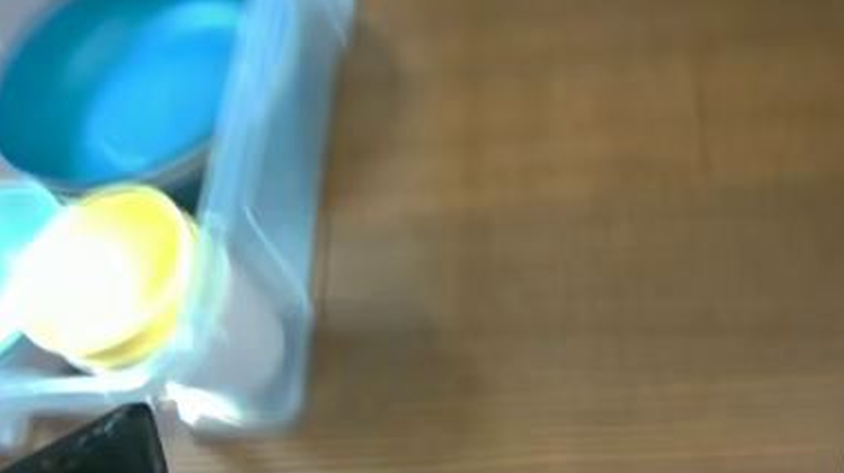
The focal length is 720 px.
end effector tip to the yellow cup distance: 27.3 cm
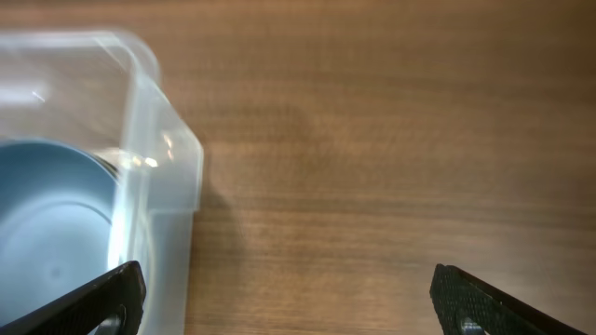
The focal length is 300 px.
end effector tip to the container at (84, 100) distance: 21.4 cm
